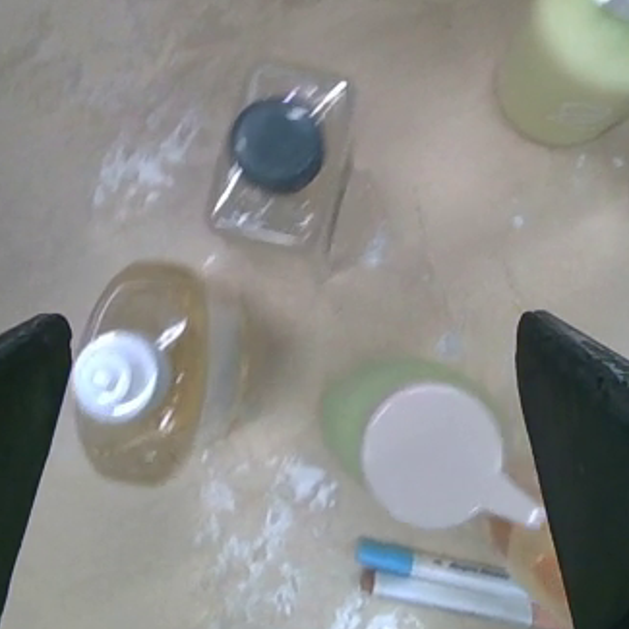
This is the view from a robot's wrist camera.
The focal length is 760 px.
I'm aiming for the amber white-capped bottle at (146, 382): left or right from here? Left.
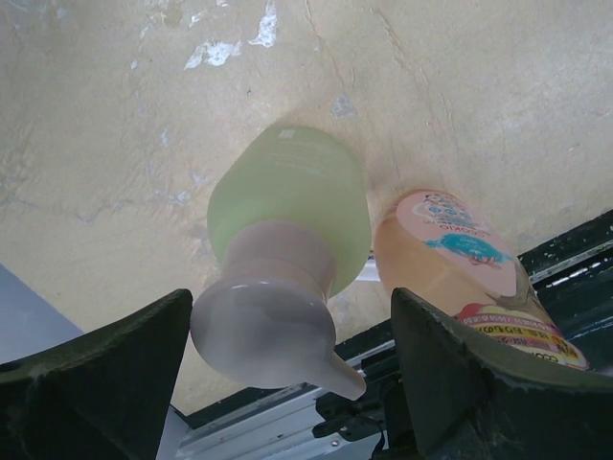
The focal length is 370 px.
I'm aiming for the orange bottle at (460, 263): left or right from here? Right.
